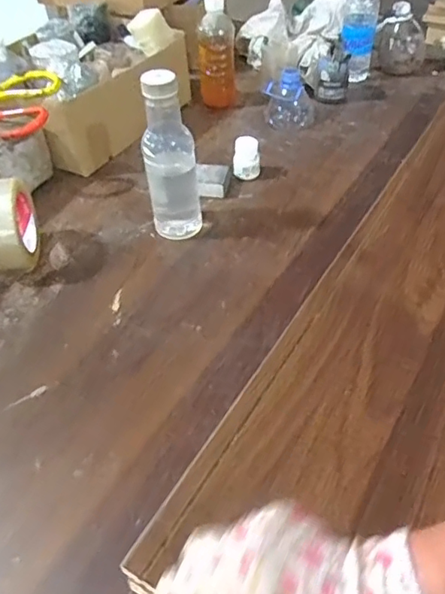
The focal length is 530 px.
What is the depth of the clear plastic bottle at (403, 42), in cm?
107.9
